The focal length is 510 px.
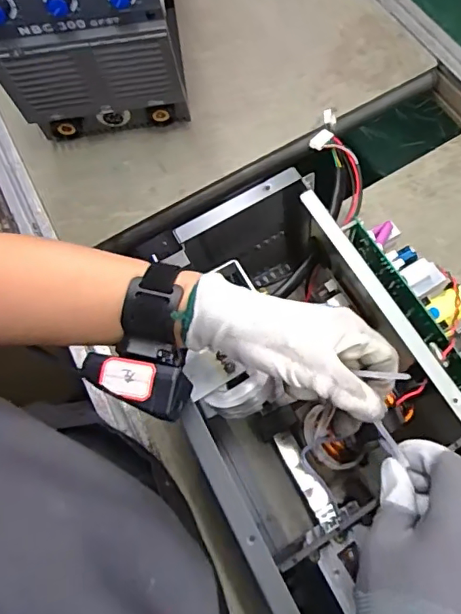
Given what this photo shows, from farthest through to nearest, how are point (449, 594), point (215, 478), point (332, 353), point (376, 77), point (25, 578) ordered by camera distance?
point (376, 77) → point (215, 478) → point (332, 353) → point (449, 594) → point (25, 578)

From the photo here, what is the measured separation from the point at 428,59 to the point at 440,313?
1.626 ft

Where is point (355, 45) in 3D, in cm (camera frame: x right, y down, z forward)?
(19.2, -40.3, 71.2)

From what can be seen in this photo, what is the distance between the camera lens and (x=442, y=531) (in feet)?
0.907

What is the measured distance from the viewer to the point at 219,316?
333 mm

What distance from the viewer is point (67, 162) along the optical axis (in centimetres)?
69.0

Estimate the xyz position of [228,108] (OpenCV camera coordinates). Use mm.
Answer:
(-1, -284, 690)

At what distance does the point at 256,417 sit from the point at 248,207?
0.224 meters

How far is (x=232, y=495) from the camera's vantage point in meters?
0.362

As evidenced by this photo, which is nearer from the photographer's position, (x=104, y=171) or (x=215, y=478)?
(x=215, y=478)

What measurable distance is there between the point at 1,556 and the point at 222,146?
562 mm

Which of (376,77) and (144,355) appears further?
(376,77)

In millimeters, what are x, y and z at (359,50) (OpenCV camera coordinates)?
(198, -396, 712)

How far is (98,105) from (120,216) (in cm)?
14.1

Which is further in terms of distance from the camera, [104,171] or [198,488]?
[104,171]

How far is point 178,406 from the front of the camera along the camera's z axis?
35.1 centimetres

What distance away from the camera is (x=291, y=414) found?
0.527 metres

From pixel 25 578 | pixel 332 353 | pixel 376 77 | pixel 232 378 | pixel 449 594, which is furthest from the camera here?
pixel 376 77

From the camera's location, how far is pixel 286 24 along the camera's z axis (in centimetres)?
72.2

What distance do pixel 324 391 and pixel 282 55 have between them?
580 mm

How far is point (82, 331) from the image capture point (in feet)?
1.173

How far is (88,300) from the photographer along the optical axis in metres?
0.345

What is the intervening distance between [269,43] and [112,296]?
1.832ft
